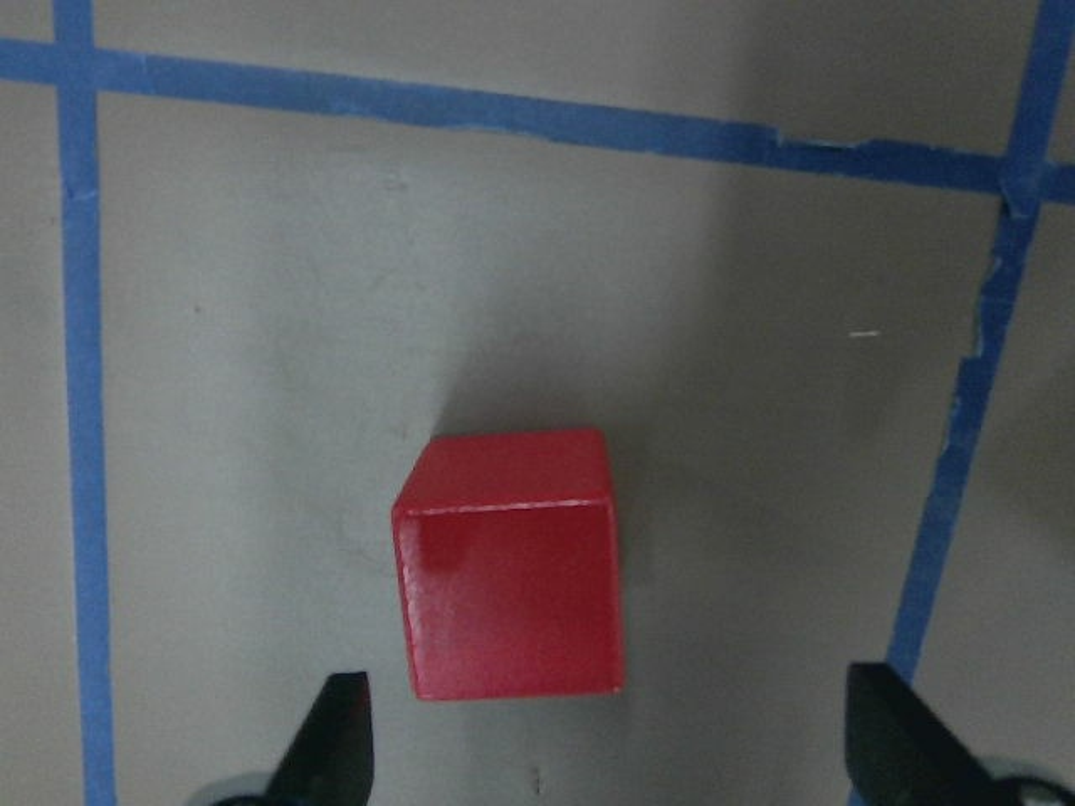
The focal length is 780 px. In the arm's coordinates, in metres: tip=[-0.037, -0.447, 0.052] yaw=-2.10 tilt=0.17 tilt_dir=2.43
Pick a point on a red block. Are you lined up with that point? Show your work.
Red block: pixel (501, 516)
Spot straight below the gripper: (599, 648)
Gap right in the picture ≈ -0.021 m
Gap up in the picture ≈ 0.032 m
Picture right, in the arm's axes = (cos(yaw), sin(yaw)) = (cos(-2.10), sin(-2.10)) = (-0.505, -0.863)
Picture up, in the arm's axes = (-sin(yaw), cos(yaw)) = (0.863, -0.505)
Move = gap right × picture right + gap up × picture up = -0.021 × (-0.505, -0.863) + 0.032 × (0.863, -0.505) = (0.038, 0.002) m
Goal = tip + move = (-0.037, -0.447) + (0.038, 0.002) = (0.001, -0.445) m
Length of the move = √(0.038² + 0.002²) = 0.038 m
Lined up (within 0.02 m)? 0.038 ≥ 0.02, so no
